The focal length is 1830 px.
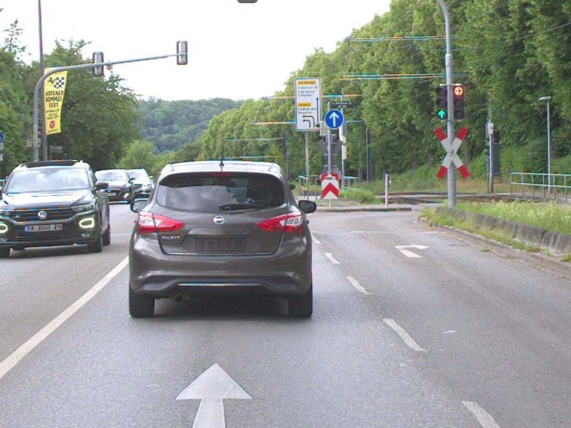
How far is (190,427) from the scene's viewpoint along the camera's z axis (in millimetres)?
10337

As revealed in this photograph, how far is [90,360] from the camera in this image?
13950 mm

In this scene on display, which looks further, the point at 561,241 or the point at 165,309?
the point at 561,241

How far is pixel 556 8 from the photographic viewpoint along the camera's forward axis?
70.3 metres

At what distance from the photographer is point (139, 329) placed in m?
16.5

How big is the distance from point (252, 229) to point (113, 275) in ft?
24.9

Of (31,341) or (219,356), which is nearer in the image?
(219,356)

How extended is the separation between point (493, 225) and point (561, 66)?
129ft

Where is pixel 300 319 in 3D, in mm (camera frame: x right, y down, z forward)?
(144, 999, 17495)

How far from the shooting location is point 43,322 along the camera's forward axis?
17126 millimetres

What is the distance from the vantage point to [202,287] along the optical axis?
16626mm

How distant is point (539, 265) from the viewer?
1052 inches

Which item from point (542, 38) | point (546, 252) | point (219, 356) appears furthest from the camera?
point (542, 38)

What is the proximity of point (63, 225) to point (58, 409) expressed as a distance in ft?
62.1

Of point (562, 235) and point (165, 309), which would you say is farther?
point (562, 235)

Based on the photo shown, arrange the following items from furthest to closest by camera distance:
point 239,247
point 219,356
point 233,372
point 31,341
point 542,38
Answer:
point 542,38, point 239,247, point 31,341, point 219,356, point 233,372

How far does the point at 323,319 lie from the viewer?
17.2m

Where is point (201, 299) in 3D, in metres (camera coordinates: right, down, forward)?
(-0.77, 0.78, 16.78)

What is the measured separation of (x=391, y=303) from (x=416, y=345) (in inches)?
179

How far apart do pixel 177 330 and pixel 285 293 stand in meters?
1.04

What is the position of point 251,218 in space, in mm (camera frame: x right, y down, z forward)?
(-308, 36, 16635)

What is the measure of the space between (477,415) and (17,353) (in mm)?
4847

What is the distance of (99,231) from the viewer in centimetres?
3027
